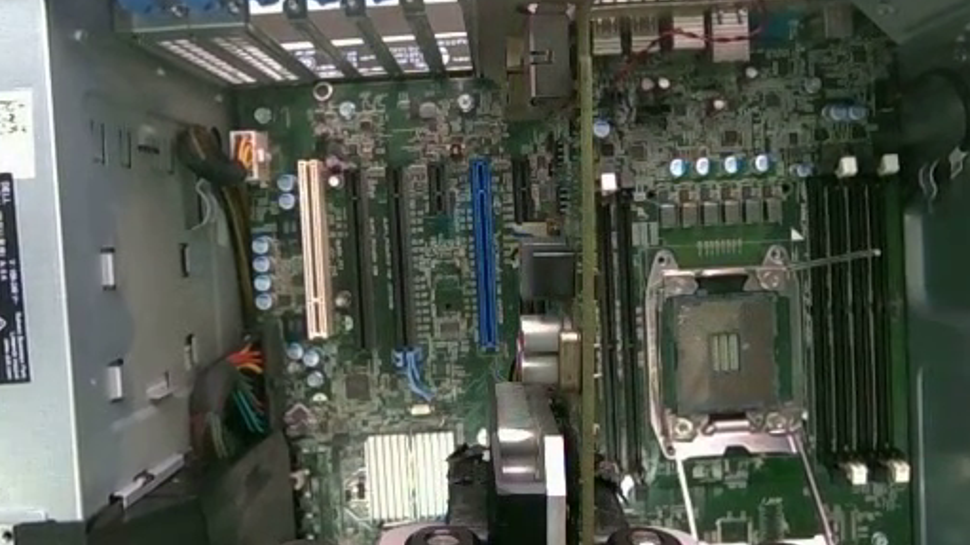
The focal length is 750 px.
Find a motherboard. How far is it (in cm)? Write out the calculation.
Position in the image: (754, 388)
Edge pixels: (280, 327), (903, 292)
Span in the image = sqrt((903 - 280)**2 + (327 - 292)**2) = 624 px
Physical span ~ 30.8 cm
Distance from the camera = focal length * physical span / span in the image = 750 * 30.8 / 624 = 37.0 cm
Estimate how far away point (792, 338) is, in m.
0.368
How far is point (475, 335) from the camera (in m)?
0.370
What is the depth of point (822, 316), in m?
0.367
